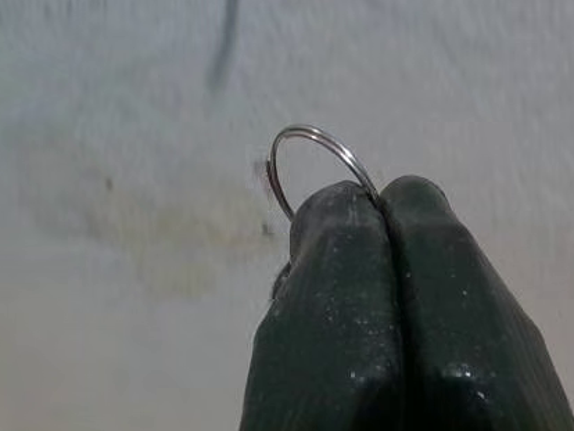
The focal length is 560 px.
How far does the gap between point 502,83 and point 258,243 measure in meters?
0.101

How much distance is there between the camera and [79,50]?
185 millimetres

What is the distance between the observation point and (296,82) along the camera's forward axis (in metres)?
0.164

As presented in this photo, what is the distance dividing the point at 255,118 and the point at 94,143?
0.068 metres

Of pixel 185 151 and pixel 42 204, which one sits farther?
pixel 42 204

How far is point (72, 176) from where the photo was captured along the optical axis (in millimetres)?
221

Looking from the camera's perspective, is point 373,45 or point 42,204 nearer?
point 373,45

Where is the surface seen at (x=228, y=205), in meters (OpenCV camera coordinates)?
(-0.020, -0.003, 0.199)

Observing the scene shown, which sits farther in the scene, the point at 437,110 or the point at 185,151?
the point at 185,151

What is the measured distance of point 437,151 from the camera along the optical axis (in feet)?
0.521

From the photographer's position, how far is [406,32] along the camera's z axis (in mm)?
145

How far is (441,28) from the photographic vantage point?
14.1 centimetres

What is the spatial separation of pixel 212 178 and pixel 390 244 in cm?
12.6

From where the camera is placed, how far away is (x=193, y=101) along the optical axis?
7.10 inches

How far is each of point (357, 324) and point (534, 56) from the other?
0.350ft

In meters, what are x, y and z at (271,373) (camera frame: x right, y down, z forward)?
(-0.002, 0.016, 0.059)

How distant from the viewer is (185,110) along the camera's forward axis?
0.183 m
